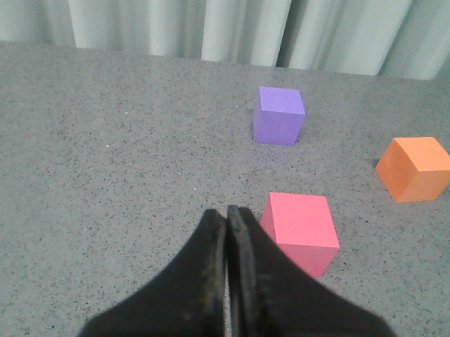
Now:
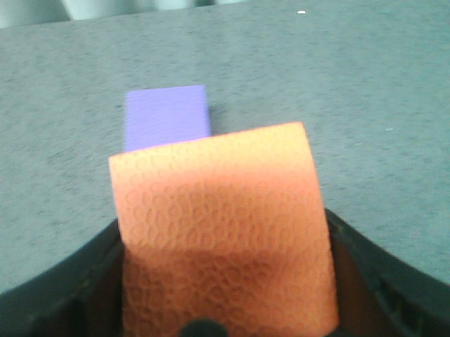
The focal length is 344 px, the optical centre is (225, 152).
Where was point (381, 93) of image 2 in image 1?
[382, 119]
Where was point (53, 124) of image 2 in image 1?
[194, 103]
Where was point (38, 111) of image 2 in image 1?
[185, 96]
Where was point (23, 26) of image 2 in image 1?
[169, 55]
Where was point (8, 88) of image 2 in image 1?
[165, 82]
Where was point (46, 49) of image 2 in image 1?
[185, 68]
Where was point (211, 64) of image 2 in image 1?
hidden
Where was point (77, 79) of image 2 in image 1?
[205, 85]
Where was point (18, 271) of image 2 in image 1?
[185, 162]
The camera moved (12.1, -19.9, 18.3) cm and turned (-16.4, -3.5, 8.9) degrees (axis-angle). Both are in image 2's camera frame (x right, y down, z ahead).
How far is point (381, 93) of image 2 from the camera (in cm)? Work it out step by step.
Same point in image 1: (382, 119)
Lens distortion: small
Corrected for the turn = (382, 119) rotated by (16.4, 3.5, -8.9) degrees = (407, -18)
Shift in y = -18 - 93 = -111 px
Pixels from centre = -18 - 152 = -170 px
Depth = (focal length · move down - pixels from centre · move ahead) / shift = (344 · (-19.9) - (-170) · 18.3) / (-111) = (-6845.6 - (-3111)) / (-111) = -3734.6 / (-111) = 33.6 cm
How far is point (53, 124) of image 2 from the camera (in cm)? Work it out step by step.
Same point in image 1: (194, 103)
Lens distortion: small
Corrected for the turn = (194, 103) rotated by (16.4, 3.5, -8.9) degrees = (198, 0)
Shift in x = 198 - 53 = 145 px
Pixels from centre = 198 - 225 = -27 px
Depth = (focal length · move right - pixels from centre · move ahead) / shift = (344 · 12.1 - (-27) · 18.3) / 145 = (4162.4 - (-494.1)) / 145 = 4656.5 / 145 = 32.1 cm
